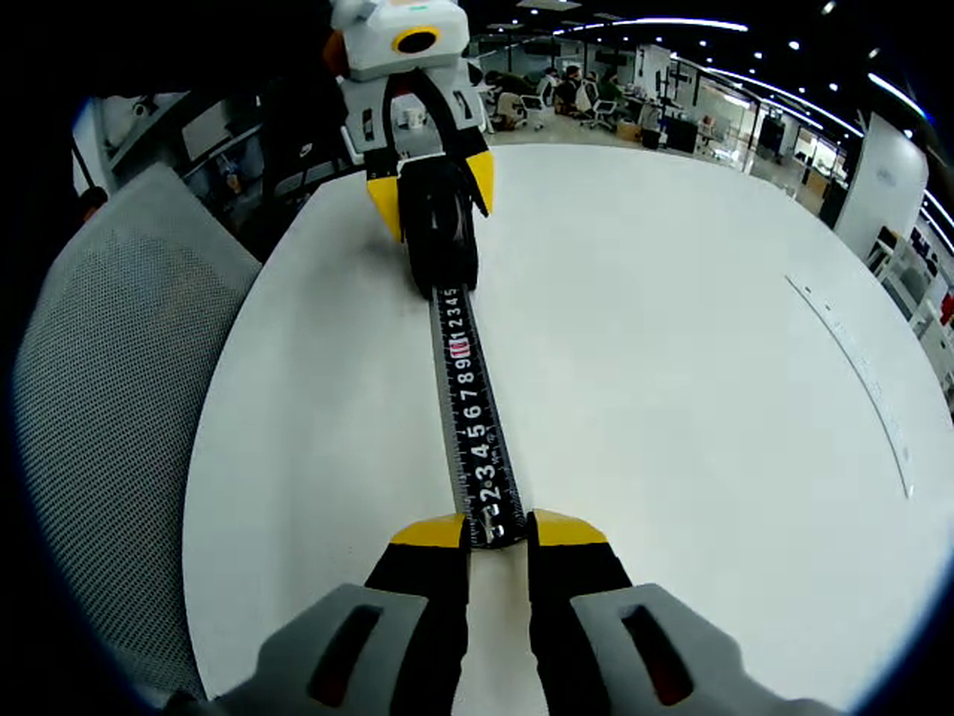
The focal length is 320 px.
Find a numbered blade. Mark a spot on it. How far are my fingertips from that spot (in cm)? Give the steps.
Where the fingertips would meet: pixel (497, 510), depth ≈ 12.5 cm
Numbered blade: pixel (488, 498), depth ≈ 12.0 cm
Ahead = object depth - fingertip depth = 12.0 - 12.5 = -0.5 cm
Right of the fingertips ≈ -0.4 cm
Down from the fingertips ≈ -0.8 cm
Total distance = √(ahead² + right² + down²) = √((-0.5)² + (-0.4)² + (-0.8)²) = 1.0 cm
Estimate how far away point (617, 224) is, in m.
0.275
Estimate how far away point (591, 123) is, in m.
3.477
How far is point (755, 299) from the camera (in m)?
0.209
